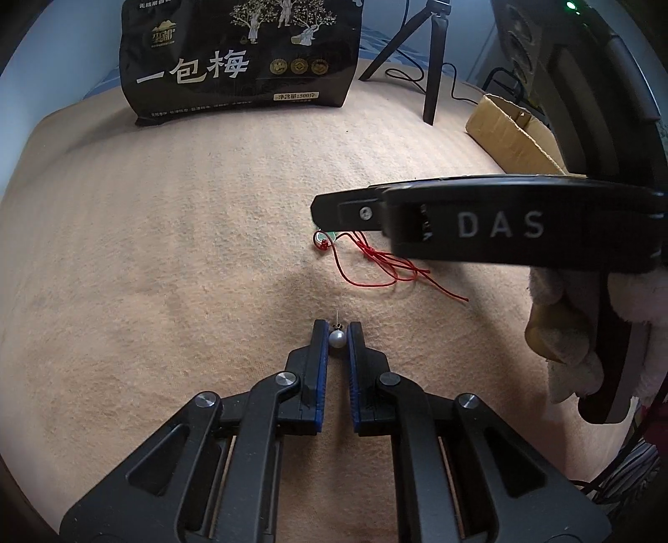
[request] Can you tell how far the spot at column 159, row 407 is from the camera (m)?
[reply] 0.084 meters.
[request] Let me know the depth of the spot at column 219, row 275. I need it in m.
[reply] The spot at column 219, row 275 sits about 0.124 meters away.
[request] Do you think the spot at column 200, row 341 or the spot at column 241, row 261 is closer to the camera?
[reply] Looks like the spot at column 200, row 341.
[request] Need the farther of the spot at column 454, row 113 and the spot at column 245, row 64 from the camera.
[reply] I think the spot at column 454, row 113.
